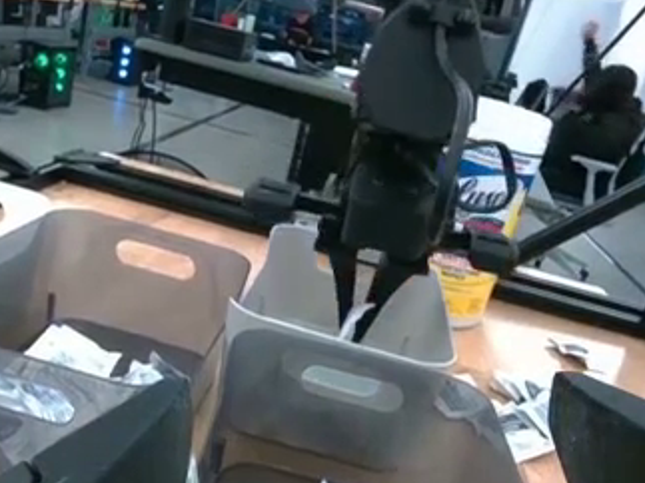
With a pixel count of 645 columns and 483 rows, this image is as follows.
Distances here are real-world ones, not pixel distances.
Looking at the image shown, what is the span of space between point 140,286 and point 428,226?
0.756ft

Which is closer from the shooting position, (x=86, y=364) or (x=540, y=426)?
(x=86, y=364)

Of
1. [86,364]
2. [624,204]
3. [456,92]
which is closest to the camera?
[456,92]

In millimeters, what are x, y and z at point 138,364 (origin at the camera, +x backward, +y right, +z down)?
(-431, -125, 83)

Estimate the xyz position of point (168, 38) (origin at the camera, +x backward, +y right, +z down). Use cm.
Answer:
(-132.4, -31.2, -40.8)

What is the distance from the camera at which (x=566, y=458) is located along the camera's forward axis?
0.099m

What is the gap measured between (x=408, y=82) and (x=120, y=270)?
263mm

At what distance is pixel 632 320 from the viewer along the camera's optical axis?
779mm

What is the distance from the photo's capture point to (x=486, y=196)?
0.590 meters

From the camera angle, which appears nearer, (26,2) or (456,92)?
(456,92)

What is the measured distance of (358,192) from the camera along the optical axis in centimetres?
36.0

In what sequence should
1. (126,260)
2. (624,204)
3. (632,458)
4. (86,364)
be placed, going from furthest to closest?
1. (624,204)
2. (126,260)
3. (86,364)
4. (632,458)

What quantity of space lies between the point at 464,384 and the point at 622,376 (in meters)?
0.370

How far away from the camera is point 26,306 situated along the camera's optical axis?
435 mm

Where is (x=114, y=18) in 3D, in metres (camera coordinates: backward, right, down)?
(-4.519, -1.438, -1.533)

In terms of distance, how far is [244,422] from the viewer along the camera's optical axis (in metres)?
0.381

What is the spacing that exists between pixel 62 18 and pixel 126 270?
4.274 metres

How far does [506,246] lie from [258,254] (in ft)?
1.129

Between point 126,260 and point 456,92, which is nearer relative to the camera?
point 456,92

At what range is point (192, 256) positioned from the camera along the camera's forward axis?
1.556 ft

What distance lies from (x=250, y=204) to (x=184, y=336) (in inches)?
5.05

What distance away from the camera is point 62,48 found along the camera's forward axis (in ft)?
13.268

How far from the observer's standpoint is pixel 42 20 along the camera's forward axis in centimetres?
413.3
